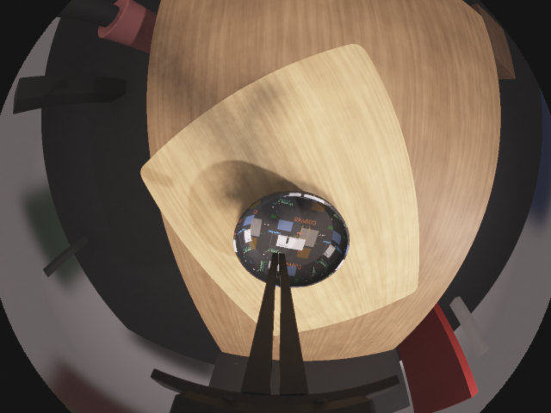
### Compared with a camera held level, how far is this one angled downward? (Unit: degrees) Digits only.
66

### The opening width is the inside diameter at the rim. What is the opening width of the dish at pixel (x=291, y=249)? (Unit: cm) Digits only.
13

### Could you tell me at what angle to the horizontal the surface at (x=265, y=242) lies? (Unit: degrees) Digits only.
0

